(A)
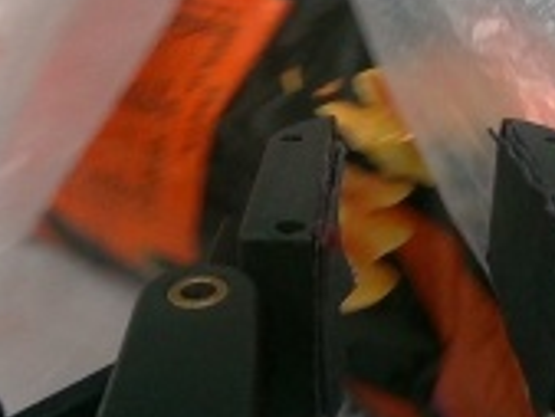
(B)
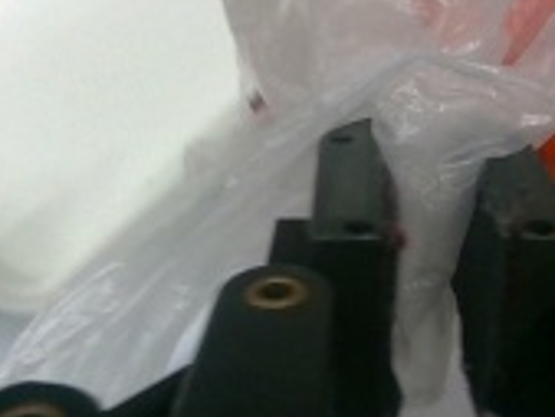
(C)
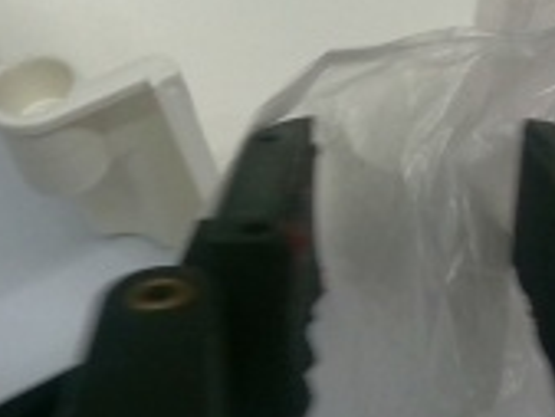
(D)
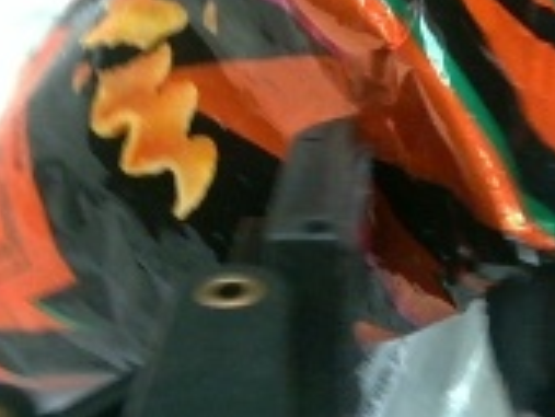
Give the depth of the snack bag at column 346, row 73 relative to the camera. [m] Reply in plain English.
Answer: Along the camera's viewing axis, the snack bag at column 346, row 73 is 0.100 m out.
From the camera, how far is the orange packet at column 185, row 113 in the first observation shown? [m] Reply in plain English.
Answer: The distance from the camera to the orange packet at column 185, row 113 in the first observation shown is 0.171 m.
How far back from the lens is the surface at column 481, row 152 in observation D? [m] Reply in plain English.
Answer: The camera is separated from the surface at column 481, row 152 in observation D by 0.089 m.
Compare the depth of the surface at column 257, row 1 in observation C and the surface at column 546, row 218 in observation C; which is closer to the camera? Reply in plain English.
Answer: Between the surface at column 257, row 1 in observation C and the surface at column 546, row 218 in observation C, the one more in the foreground is the surface at column 546, row 218 in observation C.
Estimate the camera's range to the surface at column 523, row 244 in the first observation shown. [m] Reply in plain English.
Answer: The surface at column 523, row 244 in the first observation shown has a depth from the camera of 0.089 m.
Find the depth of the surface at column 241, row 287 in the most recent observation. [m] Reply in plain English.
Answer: The z-distance from the camera to the surface at column 241, row 287 in the most recent observation is 0.077 m.
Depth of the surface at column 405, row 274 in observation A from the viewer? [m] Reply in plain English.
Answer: From where the picture was taken, the surface at column 405, row 274 in observation A is about 0.135 m away.
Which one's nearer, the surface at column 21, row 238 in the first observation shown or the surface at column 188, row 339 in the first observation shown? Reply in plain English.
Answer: Between the surface at column 21, row 238 in the first observation shown and the surface at column 188, row 339 in the first observation shown, the one closer to the camera is the surface at column 188, row 339 in the first observation shown.
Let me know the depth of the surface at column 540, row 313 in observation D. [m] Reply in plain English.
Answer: The picture puts the surface at column 540, row 313 in observation D at a depth of 0.083 m.
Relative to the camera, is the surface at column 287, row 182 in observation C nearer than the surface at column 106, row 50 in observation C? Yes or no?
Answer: yes
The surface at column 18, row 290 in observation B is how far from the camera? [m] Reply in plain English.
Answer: The z-distance from the camera to the surface at column 18, row 290 in observation B is 0.216 m.
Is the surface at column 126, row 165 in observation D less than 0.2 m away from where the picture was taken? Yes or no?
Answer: yes
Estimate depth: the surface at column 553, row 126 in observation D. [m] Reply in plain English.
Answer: The camera's distance to the surface at column 553, row 126 in observation D comes out to 0.091 m.
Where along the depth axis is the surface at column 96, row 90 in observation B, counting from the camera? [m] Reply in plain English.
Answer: By my estimate, the surface at column 96, row 90 in observation B is 0.276 m from the camera.
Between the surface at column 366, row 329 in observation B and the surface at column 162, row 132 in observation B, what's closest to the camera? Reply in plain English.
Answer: Checking the surface at column 366, row 329 in observation B against the surface at column 162, row 132 in observation B, the one with less depth is the surface at column 366, row 329 in observation B.
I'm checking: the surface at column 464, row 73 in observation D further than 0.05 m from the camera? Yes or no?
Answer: yes
